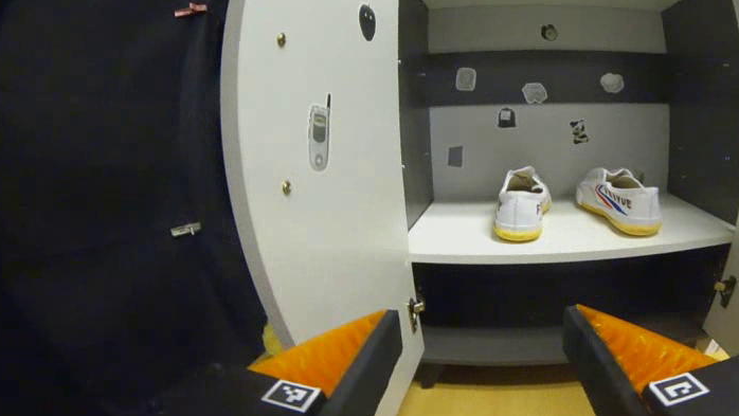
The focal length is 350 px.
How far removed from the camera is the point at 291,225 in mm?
213

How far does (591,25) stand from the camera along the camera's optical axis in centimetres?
43.8

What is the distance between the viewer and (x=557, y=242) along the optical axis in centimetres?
38.0

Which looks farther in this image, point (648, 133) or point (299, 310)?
point (648, 133)

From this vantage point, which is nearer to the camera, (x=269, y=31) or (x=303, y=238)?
(x=269, y=31)

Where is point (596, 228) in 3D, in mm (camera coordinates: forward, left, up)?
(394, -310, -44)

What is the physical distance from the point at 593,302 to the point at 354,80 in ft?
1.79

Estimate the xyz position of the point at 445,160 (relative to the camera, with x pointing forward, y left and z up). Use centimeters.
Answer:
(64.4, -14.8, 10.6)

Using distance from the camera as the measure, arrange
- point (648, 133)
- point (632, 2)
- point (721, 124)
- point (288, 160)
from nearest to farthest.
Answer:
1. point (288, 160)
2. point (721, 124)
3. point (632, 2)
4. point (648, 133)

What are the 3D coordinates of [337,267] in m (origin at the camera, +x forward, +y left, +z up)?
(0.266, 0.027, -0.053)

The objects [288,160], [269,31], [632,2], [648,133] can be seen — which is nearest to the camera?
[269,31]

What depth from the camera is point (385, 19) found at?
30.9 cm

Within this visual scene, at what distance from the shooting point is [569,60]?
1.582ft

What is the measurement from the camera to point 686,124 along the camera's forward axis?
1.208ft

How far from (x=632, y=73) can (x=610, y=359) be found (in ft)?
2.07

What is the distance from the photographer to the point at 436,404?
484 mm

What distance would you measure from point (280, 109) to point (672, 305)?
25.12 inches

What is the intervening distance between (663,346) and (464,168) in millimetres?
584

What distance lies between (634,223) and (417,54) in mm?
459

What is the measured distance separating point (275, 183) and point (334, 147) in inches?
2.89

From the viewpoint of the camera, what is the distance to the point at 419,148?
563 mm

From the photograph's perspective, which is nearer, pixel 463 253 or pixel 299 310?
pixel 299 310

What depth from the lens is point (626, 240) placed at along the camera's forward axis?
335mm
